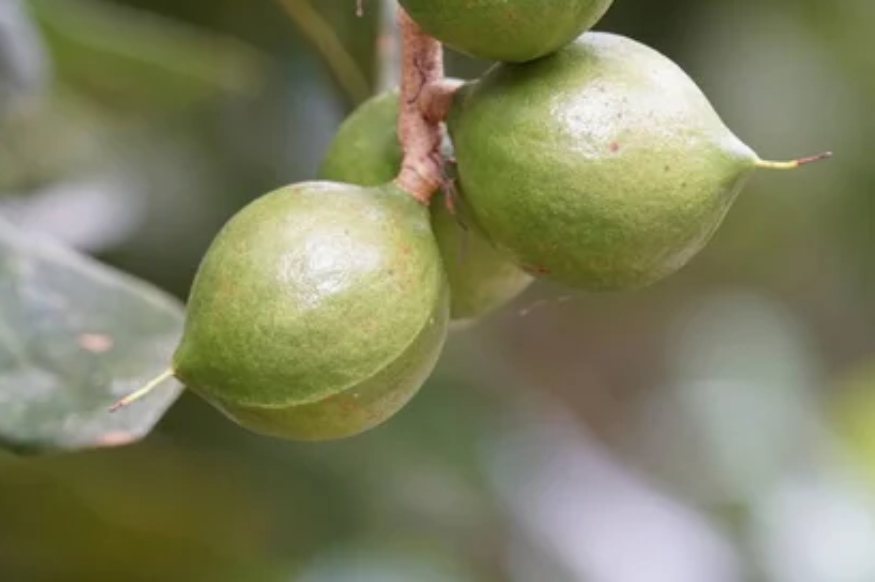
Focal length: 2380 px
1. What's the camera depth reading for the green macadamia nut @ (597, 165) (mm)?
268 mm.
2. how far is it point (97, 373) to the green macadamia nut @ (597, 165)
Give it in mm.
75 mm.
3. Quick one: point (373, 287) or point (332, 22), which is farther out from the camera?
Point (332, 22).
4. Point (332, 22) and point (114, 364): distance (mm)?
71 mm.
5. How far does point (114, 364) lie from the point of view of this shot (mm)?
308 mm.
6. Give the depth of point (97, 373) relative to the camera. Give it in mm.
307 mm.
